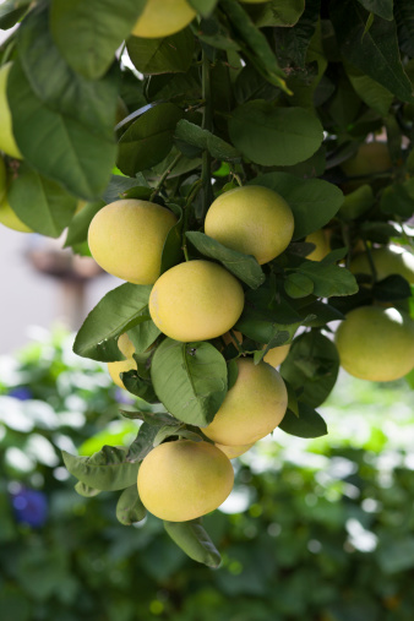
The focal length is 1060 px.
The fruit stem seen at <208, 127> is roughly 0.010 meters across.
In reality, the pale yellow fruit seen at <184, 480> is 0.101 meters wide.
Between the green leaf seen at <59, 139> and the fruit stem seen at <208, 127>, the greater distance from the camera belongs to the fruit stem.
